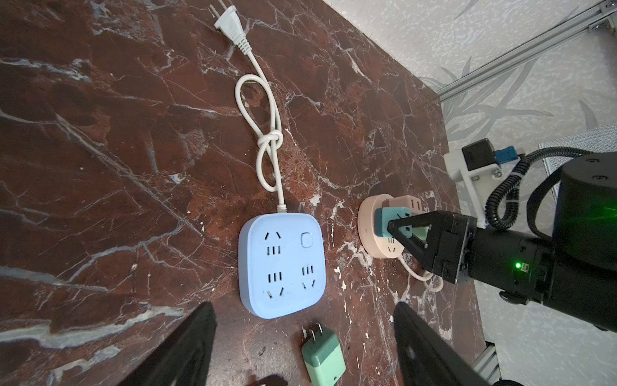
Figure out the distance from the fingertips to the white square adapter at x=281, y=258. Give it in centimetres.
13.9 centimetres.
